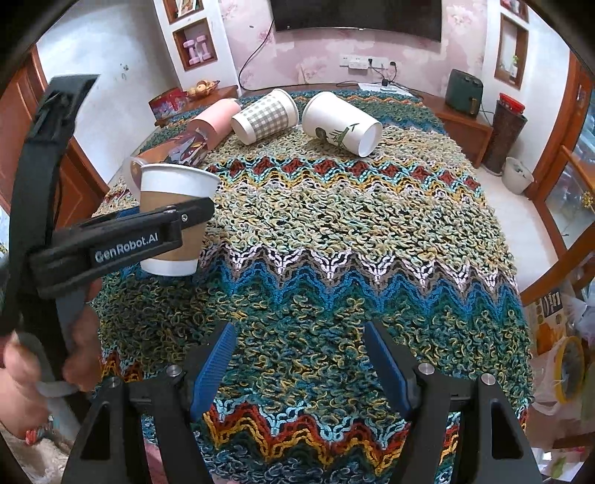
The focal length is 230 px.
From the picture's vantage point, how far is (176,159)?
244 mm

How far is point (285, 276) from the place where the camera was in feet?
0.646

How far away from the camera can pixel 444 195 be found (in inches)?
8.80

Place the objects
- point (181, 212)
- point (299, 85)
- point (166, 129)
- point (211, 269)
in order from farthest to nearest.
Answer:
point (299, 85), point (166, 129), point (211, 269), point (181, 212)

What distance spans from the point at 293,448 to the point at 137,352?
0.556 ft

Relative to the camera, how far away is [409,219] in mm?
212

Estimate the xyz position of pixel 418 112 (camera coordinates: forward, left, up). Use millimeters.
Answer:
(340, -233, 297)

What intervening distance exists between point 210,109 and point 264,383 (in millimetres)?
396

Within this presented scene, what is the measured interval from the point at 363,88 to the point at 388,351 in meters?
1.530

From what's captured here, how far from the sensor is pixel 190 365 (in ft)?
0.254

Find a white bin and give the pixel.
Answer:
(517,174)

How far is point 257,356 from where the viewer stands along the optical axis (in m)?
0.167

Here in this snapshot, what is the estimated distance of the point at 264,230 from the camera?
0.223 metres

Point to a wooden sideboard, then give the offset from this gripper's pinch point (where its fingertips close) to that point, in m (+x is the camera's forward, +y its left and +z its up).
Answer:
(460,123), offset (0.841, -0.998, 0.905)

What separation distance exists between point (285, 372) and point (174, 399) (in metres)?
0.110

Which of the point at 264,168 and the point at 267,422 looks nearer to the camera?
the point at 267,422

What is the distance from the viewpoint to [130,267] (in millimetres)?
228

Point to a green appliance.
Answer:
[465,92]

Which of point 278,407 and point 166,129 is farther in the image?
point 166,129

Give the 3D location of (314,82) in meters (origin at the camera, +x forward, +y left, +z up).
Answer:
(1.278, -0.100, 1.303)
